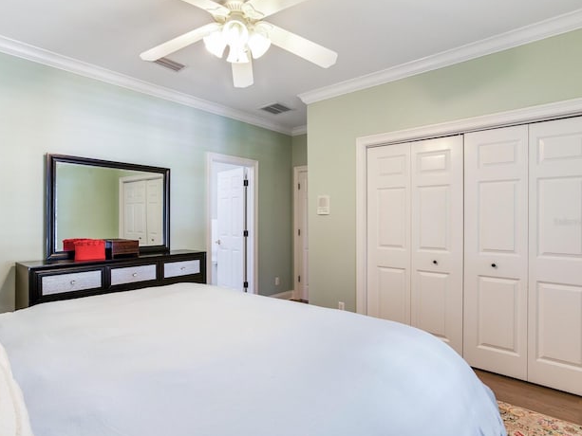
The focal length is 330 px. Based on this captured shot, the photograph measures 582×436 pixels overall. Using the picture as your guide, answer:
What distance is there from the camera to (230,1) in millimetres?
1742

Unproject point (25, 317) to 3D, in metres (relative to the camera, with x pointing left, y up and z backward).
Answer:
(1.22, -0.46, -1.49)

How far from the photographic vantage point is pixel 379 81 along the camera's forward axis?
3222mm

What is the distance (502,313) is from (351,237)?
1.43 m

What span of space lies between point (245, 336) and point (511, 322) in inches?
92.3

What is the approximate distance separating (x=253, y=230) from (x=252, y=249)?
264mm

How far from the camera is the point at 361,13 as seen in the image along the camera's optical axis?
226 cm

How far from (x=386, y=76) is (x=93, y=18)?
2.44 meters

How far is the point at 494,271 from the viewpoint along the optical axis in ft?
8.77

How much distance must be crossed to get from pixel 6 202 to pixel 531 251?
4065 millimetres

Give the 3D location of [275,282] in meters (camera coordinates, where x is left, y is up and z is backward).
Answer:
(0.23, -0.96, -4.84)

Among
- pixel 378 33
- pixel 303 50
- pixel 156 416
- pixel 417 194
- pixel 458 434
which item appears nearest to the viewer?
pixel 156 416

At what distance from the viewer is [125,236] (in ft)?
10.6

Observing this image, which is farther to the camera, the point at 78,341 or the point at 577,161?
the point at 577,161

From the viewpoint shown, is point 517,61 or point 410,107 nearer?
point 517,61

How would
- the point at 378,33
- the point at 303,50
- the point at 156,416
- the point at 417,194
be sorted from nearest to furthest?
the point at 156,416 < the point at 303,50 < the point at 378,33 < the point at 417,194

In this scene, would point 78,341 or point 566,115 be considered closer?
point 78,341

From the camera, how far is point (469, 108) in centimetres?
275

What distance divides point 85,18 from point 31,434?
2666mm

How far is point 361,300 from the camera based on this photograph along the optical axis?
3.36 metres

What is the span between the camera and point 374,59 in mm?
2910

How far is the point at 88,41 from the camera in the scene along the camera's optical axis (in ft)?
8.41

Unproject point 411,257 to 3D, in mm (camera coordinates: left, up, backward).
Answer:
(-1124, -369, -3096)
